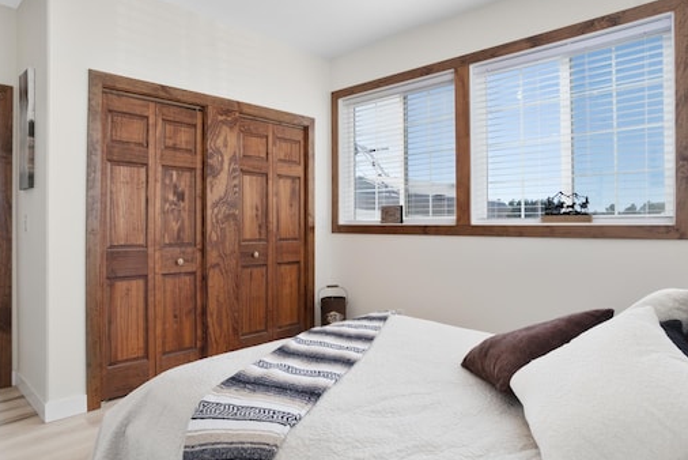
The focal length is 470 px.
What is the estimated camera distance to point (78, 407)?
2.70 meters

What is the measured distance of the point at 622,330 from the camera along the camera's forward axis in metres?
1.21

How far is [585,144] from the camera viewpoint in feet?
10.1

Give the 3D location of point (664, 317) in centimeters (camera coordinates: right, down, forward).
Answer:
(90, 25, 138)

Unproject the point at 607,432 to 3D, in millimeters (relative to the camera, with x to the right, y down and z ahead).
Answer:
(513, 396, 955)

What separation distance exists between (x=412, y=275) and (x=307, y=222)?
3.52 feet

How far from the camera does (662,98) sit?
280 centimetres

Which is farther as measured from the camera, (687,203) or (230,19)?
(230,19)

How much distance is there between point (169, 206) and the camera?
3.24 m

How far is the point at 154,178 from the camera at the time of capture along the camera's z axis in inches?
124

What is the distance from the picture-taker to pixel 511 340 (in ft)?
5.01

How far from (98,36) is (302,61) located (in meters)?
1.80

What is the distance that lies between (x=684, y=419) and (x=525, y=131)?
2682mm

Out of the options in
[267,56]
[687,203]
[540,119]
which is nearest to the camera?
[687,203]

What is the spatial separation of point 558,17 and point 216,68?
2.37m

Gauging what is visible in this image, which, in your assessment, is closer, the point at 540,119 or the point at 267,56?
the point at 540,119

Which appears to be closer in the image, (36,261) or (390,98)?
(36,261)

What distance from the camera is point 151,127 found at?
3130mm

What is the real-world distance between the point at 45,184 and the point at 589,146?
11.0 feet

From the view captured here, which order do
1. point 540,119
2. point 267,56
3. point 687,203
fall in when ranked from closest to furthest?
point 687,203 → point 540,119 → point 267,56

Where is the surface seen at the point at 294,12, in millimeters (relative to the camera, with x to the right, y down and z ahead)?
(-370, -1594, 3393)

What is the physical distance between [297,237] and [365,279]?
71 cm

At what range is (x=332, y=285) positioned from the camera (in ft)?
14.1
